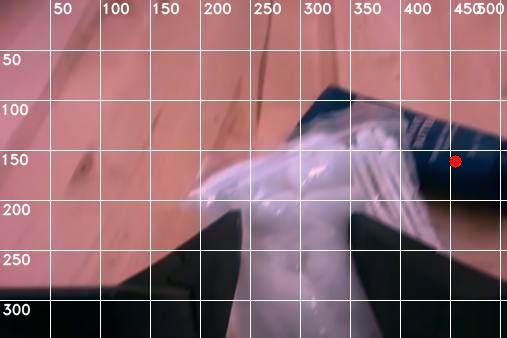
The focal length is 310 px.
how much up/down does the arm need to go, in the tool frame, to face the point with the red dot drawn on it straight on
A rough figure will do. 2 cm up
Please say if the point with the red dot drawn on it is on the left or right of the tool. Right
